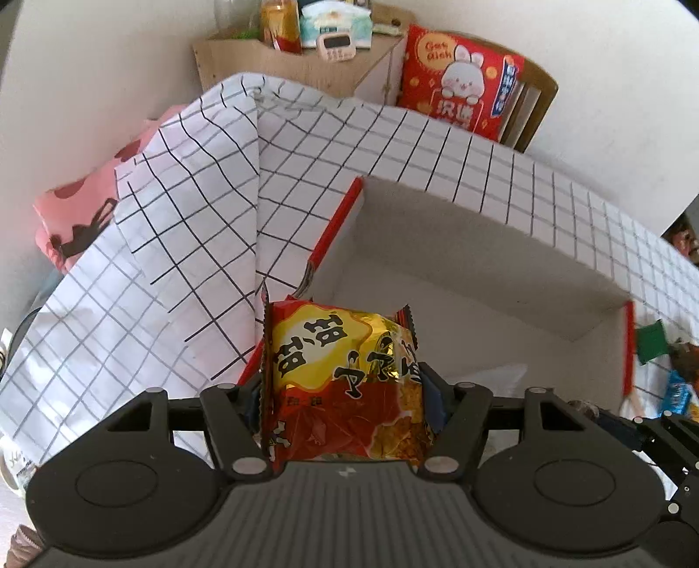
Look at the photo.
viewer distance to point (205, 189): 365 mm
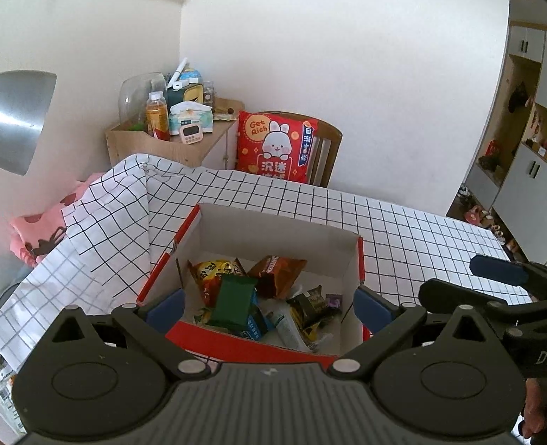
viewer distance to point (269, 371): 56 mm
